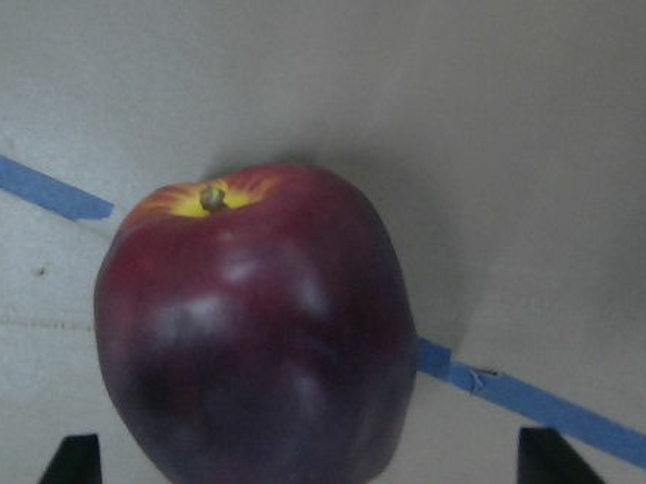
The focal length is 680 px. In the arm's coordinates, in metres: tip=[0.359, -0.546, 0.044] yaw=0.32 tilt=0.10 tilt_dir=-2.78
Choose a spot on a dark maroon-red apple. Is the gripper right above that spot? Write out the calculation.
Dark maroon-red apple: at (261, 342)
Spot straight below the gripper: (305, 448)
Offset right in the image ~ -0.009 m
Offset up in the image ~ 0.031 m
Image right, in the arm's axes = (cos(yaw), sin(yaw)) = (cos(0.32), sin(0.32)) = (0.949, 0.315)
Image up, in the arm's axes = (-sin(yaw), cos(yaw)) = (-0.315, 0.949)
Move = offset right * image right + offset up * image up = -0.009 * (0.949, 0.315) + 0.031 * (-0.315, 0.949) = (-0.018, 0.027) m
Goal = tip + move = (0.359, -0.546) + (-0.018, 0.027) = (0.341, -0.519) m
Distance to move = sqrt((-0.018)**2 + 0.027**2) = 0.032 m
Lined up (within 0.02 m)? 0.032 >= 0.02, so no
